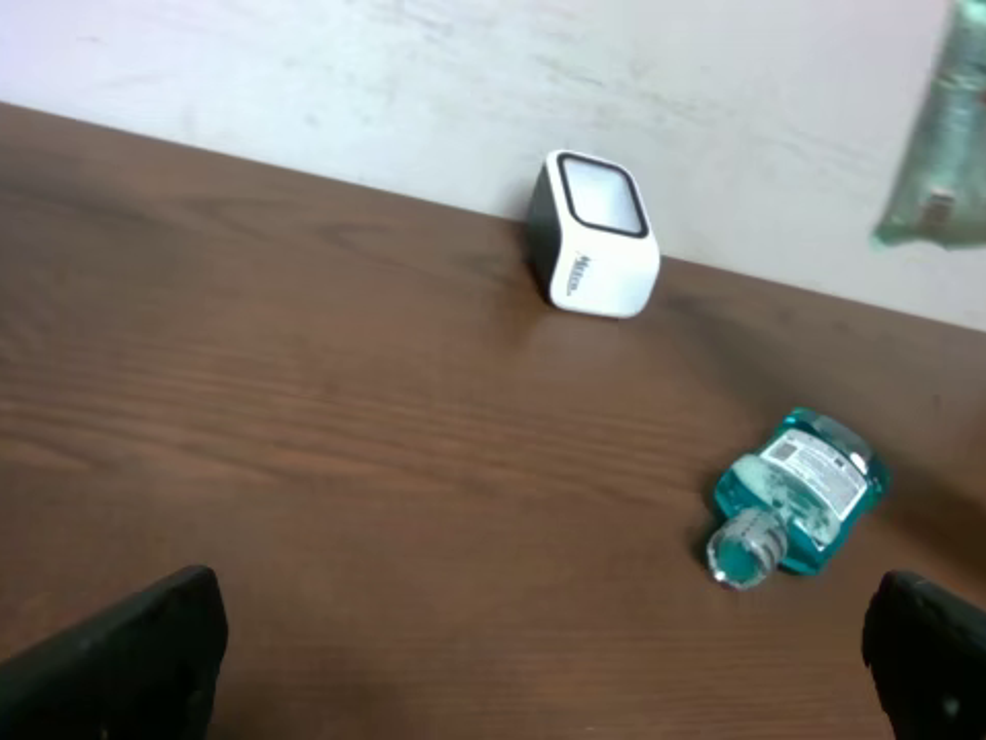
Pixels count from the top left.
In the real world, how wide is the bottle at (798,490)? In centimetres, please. 6.8 cm
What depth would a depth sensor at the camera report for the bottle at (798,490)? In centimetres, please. 36.4 cm
